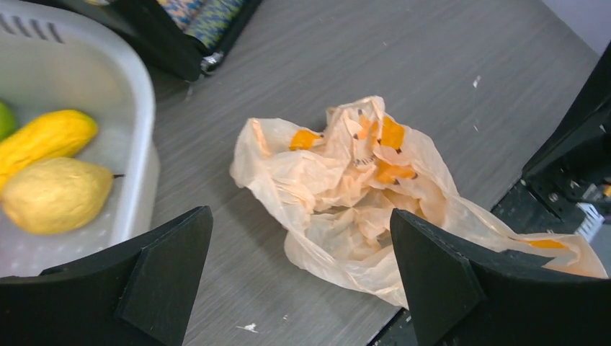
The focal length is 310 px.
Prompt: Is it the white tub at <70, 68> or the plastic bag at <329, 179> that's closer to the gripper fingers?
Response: The plastic bag

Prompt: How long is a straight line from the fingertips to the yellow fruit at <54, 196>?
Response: Approximately 9.7in

